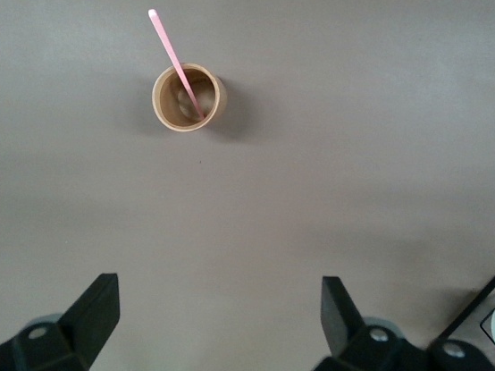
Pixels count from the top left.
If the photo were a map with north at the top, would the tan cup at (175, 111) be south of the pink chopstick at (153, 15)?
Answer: Yes.
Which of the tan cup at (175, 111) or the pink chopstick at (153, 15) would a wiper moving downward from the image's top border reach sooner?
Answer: The pink chopstick.
